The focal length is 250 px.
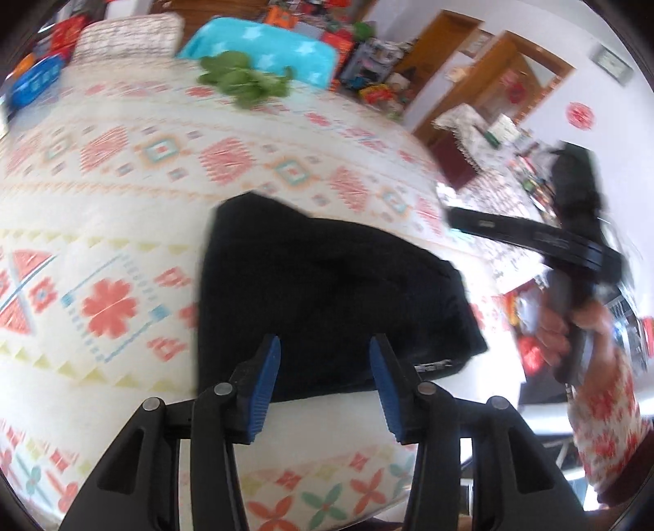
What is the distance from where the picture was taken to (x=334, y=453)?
0.177 metres

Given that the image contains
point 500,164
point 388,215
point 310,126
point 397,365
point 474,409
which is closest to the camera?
point 474,409

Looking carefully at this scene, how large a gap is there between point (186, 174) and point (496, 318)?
56.1cm

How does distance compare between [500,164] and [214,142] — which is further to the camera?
[500,164]

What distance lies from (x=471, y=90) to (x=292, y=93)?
2.699 m

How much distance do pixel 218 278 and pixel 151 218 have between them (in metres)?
0.106

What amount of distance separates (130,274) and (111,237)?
0.048 meters

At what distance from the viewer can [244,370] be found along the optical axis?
0.286 feet

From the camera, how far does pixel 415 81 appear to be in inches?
101.95

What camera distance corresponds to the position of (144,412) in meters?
0.057

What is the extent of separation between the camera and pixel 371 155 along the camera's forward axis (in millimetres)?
461

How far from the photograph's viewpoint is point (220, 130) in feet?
0.988

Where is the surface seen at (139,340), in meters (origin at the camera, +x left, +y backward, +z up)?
(0.145, -0.151, -0.051)

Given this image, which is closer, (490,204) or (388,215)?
(388,215)

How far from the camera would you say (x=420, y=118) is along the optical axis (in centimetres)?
240.3

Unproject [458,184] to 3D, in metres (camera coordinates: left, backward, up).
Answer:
(-0.902, -1.462, 0.611)

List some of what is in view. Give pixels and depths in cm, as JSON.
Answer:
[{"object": "patterned cover", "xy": [122, 171], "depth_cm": 20.0}]

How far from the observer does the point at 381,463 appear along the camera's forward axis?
18.8 centimetres
